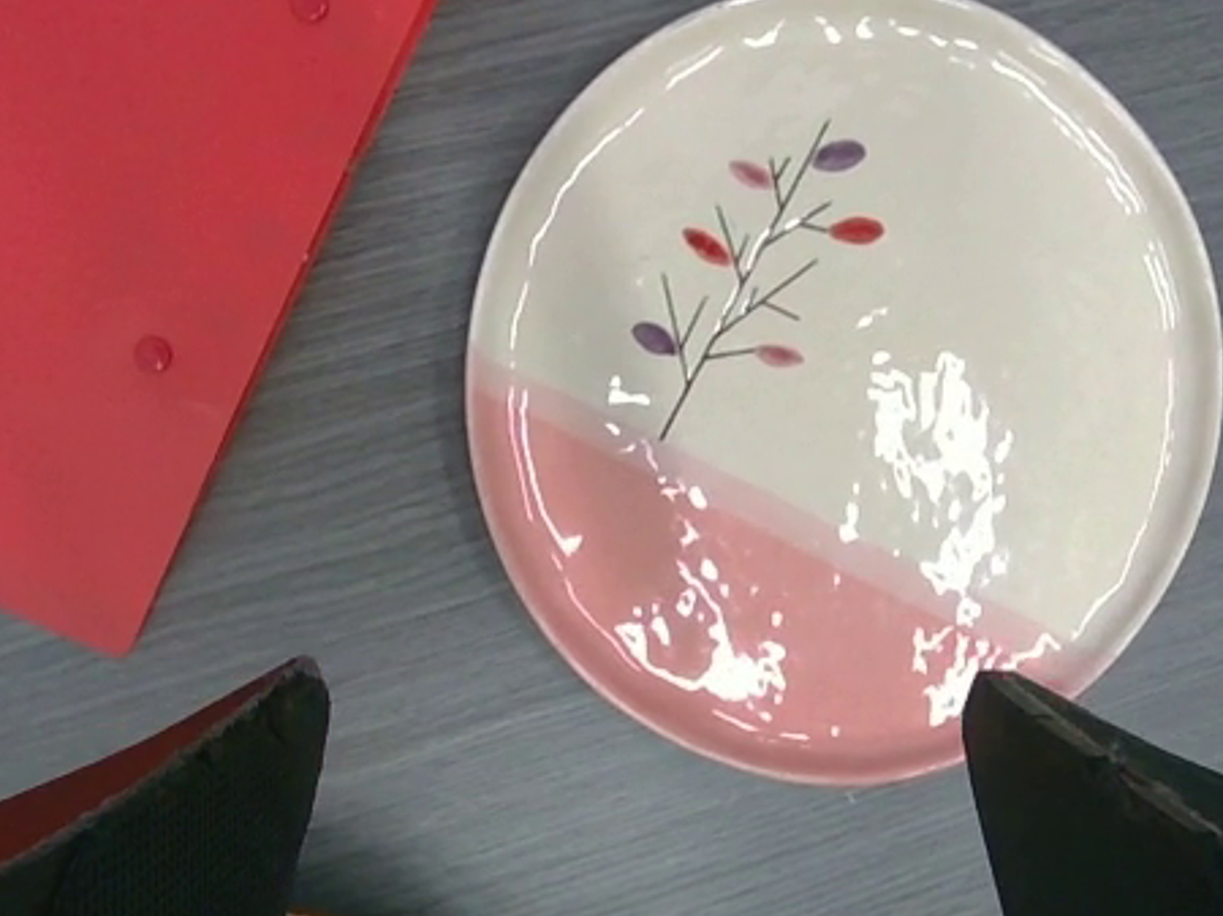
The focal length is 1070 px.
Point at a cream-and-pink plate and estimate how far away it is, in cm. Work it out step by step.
Location: (843, 373)
Edge pixels: (509, 569), (1175, 184)
Size in the image = √((1175 − 509)² + (569 − 184)²) = 769 px
Real size ≈ 21.0 cm
Depth = focal length × real size ÷ size in the image = 1070 × 21.0 ÷ 769 = 29.2 cm
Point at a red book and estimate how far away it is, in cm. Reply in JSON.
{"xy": [93, 112], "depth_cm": 23.4}
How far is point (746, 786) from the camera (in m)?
0.30
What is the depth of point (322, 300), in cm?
26.5
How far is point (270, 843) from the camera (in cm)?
12.8
